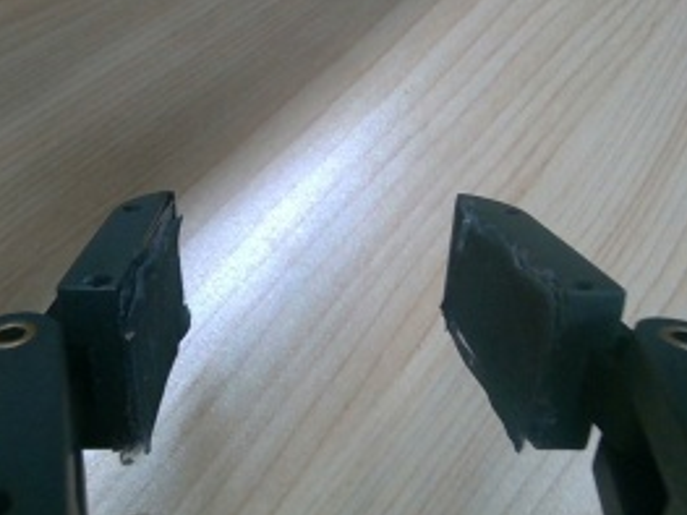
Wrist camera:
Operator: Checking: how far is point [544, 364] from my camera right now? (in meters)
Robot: 0.082 meters
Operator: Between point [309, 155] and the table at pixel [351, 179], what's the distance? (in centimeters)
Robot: 1.4 centimeters
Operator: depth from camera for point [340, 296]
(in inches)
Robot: 6.0 inches
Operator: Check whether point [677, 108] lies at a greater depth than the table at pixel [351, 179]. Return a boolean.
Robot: true
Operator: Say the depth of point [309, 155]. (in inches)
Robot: 6.7 inches
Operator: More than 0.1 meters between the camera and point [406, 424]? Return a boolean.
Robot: true
